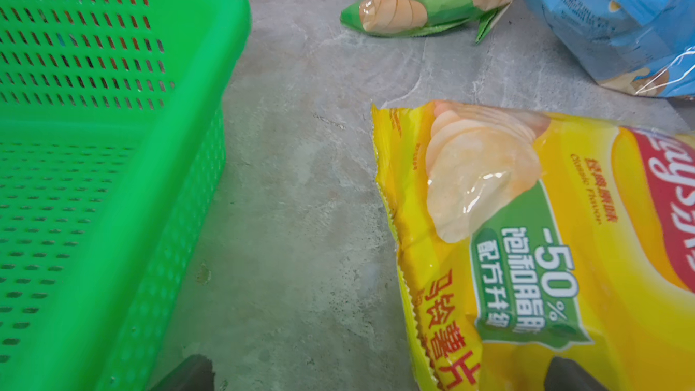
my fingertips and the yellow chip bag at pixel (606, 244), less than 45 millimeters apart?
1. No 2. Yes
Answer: 1
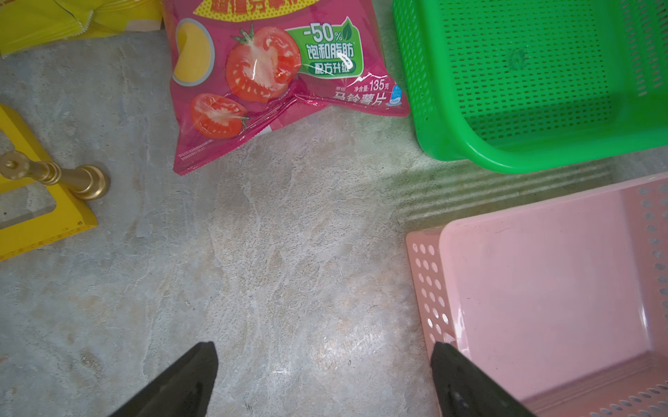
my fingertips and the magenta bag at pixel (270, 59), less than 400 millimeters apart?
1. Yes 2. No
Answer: 1
